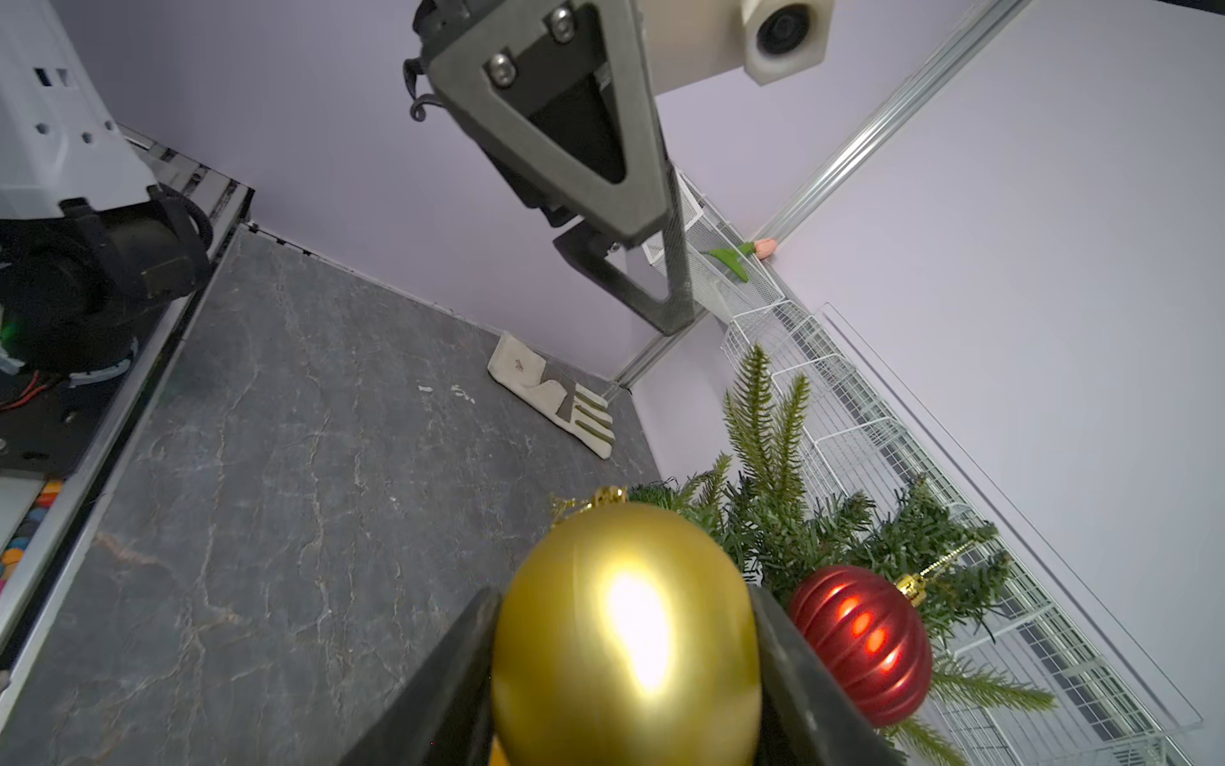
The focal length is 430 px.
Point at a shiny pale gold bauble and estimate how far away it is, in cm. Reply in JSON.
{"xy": [627, 674], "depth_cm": 6.6}
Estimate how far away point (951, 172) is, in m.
0.661
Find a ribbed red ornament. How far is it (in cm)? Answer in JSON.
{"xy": [857, 620], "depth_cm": 18.0}
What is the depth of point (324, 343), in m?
0.507
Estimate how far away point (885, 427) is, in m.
0.602
